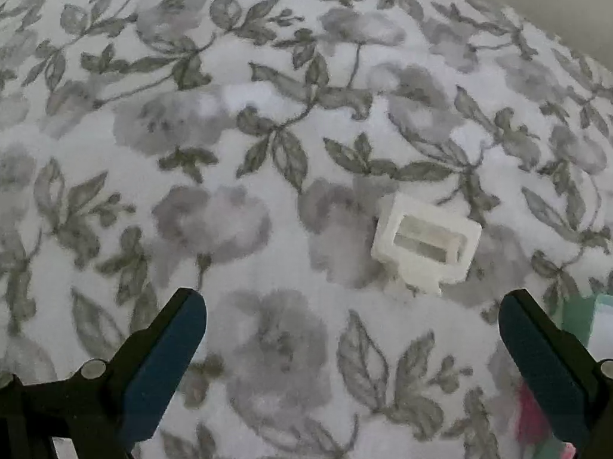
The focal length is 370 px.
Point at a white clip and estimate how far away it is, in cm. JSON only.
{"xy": [426, 244], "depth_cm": 19.4}
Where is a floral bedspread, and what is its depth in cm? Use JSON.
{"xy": [134, 104], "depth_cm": 19.8}
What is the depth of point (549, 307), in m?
0.211
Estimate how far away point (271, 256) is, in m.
0.191
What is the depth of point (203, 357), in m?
0.163
